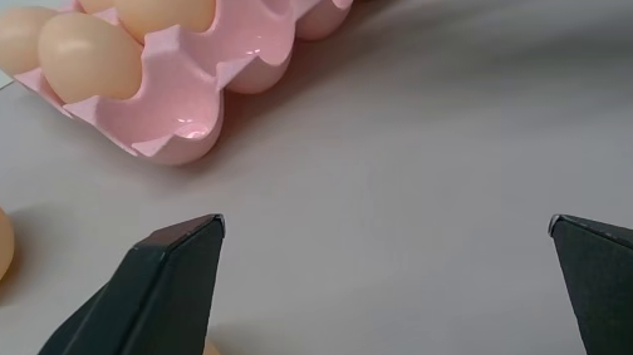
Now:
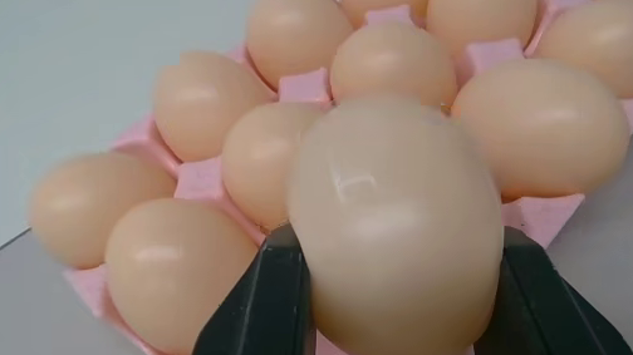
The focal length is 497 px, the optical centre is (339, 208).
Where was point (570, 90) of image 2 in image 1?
out of view
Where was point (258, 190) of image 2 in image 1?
[135, 10]
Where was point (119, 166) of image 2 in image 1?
[49, 14]
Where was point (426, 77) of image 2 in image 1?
out of view
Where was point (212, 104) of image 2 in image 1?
out of view
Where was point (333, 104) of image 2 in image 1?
out of view
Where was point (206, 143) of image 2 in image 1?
[107, 1]
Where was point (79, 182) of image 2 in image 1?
[21, 20]
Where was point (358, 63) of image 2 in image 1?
out of view
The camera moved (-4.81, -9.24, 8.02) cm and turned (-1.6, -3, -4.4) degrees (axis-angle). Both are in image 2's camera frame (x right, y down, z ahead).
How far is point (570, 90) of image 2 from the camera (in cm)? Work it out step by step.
Match in image 1: out of view, so can't triangulate
Depth by eye ≈ 12.3 cm
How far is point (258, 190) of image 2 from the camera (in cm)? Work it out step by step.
Match in image 1: (135, 10)
Lens distortion: small
Corrected for the turn = (135, 10) rotated by (1.6, 3, 4.4) degrees = (179, -16)
Disparity in y = -16 - 190 = -206 px
Pixels from centre = -16 - 208 = -224 px
Depth = (focal length × move down - pixels from centre × move ahead) / disparity = (497 × (-9.24) - (-224) × 8.02) / (-206) = (-4592.28 - (-1796.48)) / (-206) = -2795.8 / (-206) = 13.6 cm
